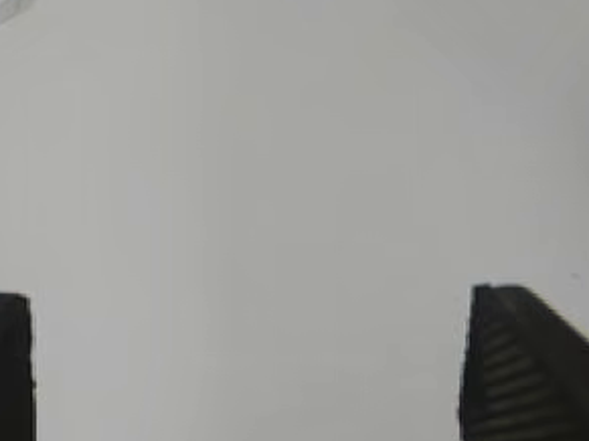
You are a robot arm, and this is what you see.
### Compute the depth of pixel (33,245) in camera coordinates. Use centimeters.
About 38.3 centimeters.

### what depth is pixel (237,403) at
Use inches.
About 13.8 inches.

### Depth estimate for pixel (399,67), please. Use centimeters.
About 45.0 centimeters.

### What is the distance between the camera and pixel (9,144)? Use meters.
About 0.412 meters.

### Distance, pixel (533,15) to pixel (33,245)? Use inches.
About 10.1 inches.

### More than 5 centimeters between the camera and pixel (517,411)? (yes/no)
Yes.

